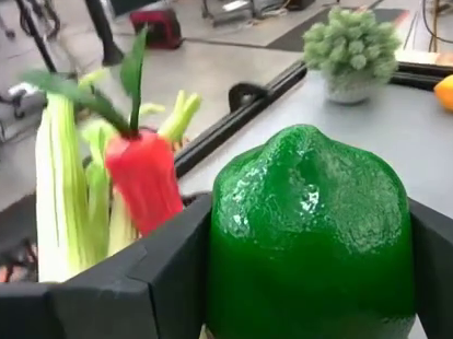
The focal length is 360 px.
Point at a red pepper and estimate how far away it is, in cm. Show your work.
Position in the image: (140, 166)
Endpoints: (120, 192), (173, 165)
Apparent size = √((173 - 120)² + (192 - 165)²) = 59 px
True size ≈ 3.6 cm
Distance = focal length × true size / apparent size = 360 × 3.6 / 59 = 22.0 cm
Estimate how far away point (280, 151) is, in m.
0.083
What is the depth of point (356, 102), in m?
0.564
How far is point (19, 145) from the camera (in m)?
2.320
